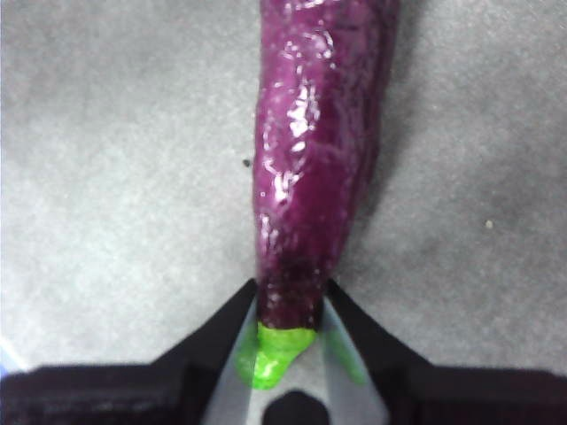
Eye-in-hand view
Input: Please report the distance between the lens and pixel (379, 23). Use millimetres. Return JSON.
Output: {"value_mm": 95}
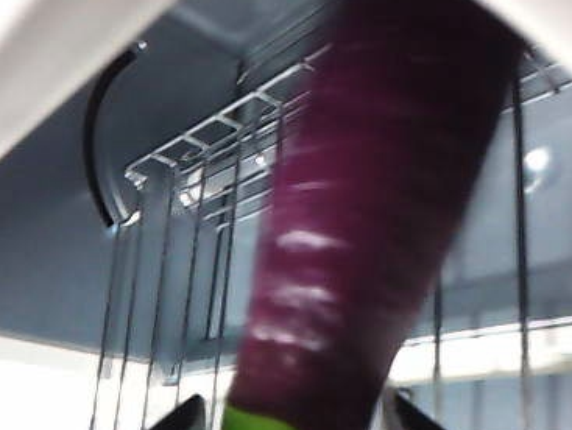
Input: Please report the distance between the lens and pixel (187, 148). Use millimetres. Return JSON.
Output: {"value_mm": 348}
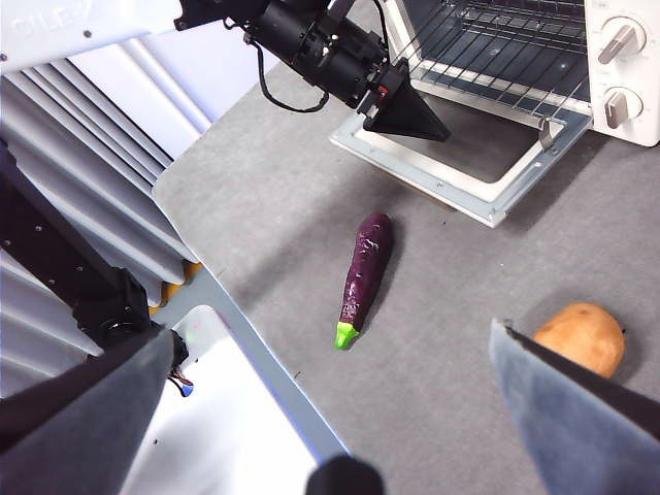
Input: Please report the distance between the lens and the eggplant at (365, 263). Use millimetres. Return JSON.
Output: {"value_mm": 534}
